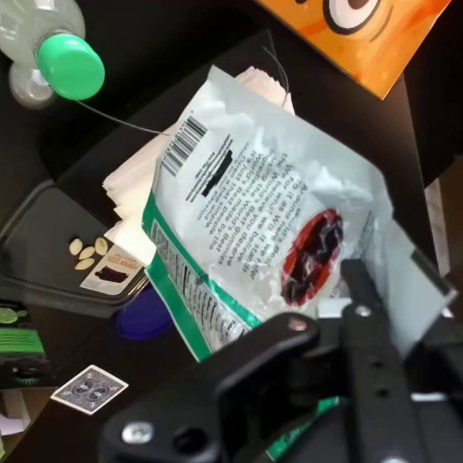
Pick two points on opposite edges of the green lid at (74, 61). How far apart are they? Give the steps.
True size ≈ 2.5 cm
Edge pixels: (49, 84), (91, 48)
Size in pixels = √((91 - 49)² + (84 - 48)²) = 55 px
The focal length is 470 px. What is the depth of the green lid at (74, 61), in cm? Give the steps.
Depth = focal length · true size / size in pixels = 470 · 2.5 / 55 = 21.4 cm
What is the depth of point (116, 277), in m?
0.527
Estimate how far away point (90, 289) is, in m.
0.516
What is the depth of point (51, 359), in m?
0.549
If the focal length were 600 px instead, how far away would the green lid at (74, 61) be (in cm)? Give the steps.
Depth = focal length · true size / size in pixels = 600 · 2.5 / 55 = 27.3 cm
